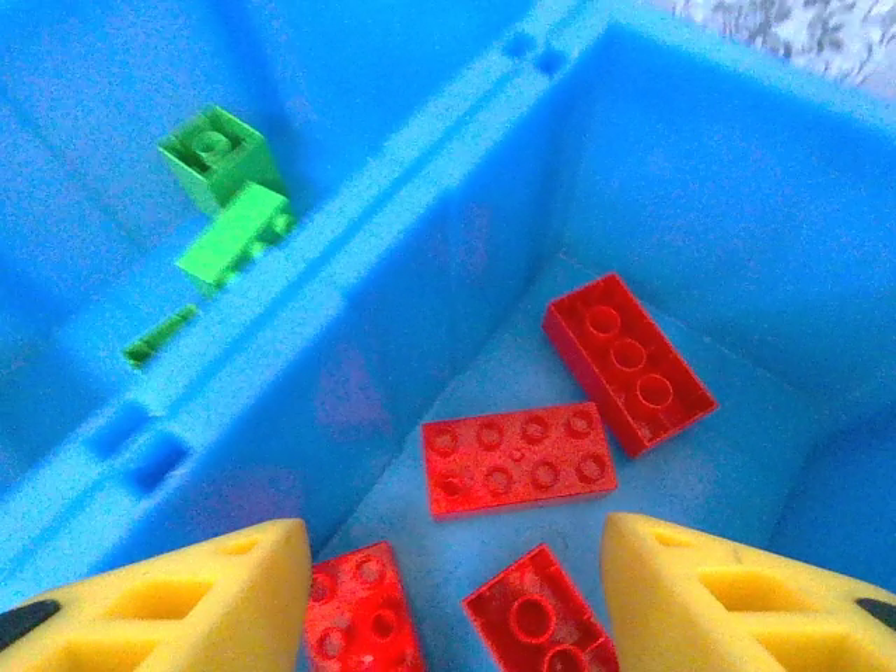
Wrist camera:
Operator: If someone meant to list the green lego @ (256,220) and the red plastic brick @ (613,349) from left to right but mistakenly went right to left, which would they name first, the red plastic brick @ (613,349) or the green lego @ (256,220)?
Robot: the red plastic brick
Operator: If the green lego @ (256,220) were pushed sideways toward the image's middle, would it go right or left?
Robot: right
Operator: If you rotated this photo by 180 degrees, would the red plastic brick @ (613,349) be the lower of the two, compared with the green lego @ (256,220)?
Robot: no
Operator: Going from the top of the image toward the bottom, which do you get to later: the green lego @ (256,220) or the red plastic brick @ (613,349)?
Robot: the red plastic brick
